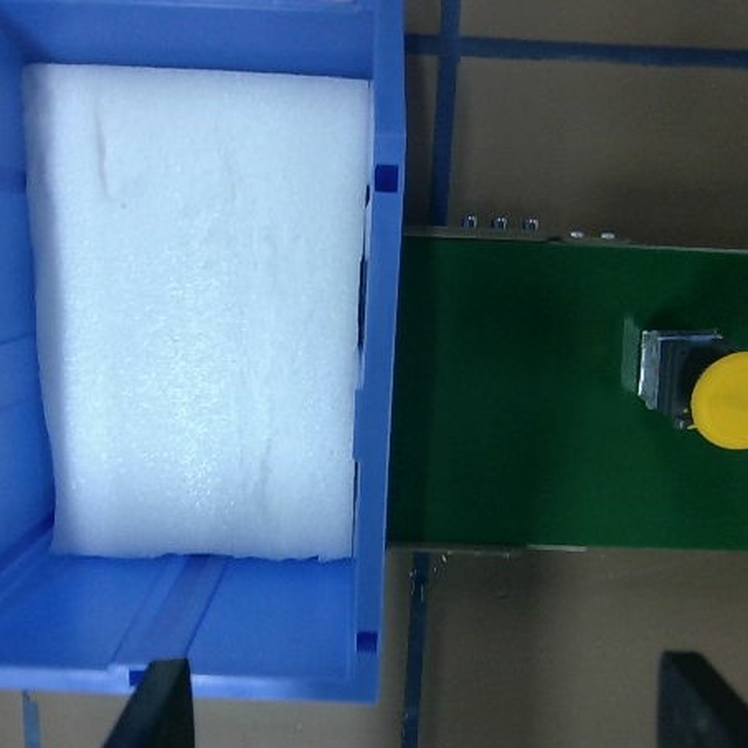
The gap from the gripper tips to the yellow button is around 0.203 m.
